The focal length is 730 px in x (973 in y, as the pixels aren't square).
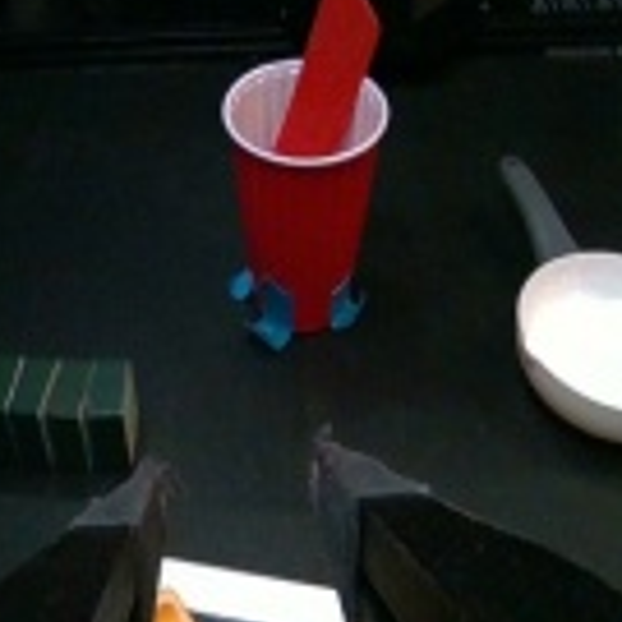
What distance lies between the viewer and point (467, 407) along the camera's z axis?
403mm

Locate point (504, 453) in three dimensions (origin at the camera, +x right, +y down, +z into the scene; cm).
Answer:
(9.8, 5.6, 38.3)

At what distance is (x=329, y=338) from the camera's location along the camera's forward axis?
1.424ft

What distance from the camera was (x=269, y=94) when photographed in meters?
0.44

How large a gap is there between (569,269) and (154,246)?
25.8cm

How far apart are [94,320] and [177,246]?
7.4cm

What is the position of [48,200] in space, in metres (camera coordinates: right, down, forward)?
(-0.193, -0.062, 0.518)

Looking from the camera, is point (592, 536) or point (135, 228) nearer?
point (592, 536)

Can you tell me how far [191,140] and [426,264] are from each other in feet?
0.67

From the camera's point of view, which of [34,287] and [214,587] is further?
[34,287]

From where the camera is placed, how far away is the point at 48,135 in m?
0.57

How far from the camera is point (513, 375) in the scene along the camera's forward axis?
0.42 metres

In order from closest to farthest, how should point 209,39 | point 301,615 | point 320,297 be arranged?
point 301,615, point 320,297, point 209,39

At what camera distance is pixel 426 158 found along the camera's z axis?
55.5 cm

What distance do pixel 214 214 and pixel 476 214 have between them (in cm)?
18.0

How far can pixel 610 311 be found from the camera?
430 mm

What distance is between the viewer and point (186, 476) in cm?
36.8

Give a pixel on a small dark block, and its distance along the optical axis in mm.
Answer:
(57,416), 349 mm
